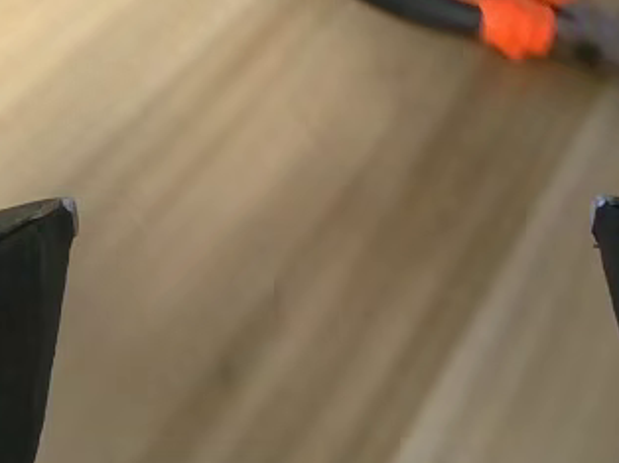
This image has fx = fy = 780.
Range to pixel (314,286)?
Answer: About 24.9 centimetres
What's the range from the camera to pixel (137,18)?
Answer: About 29.5 centimetres
Find the depth of pixel (505,26).
Answer: About 28.9 centimetres
Of pixel (442,418) and pixel (312,117), which sits deeper in the scene?
Answer: Pixel (312,117)
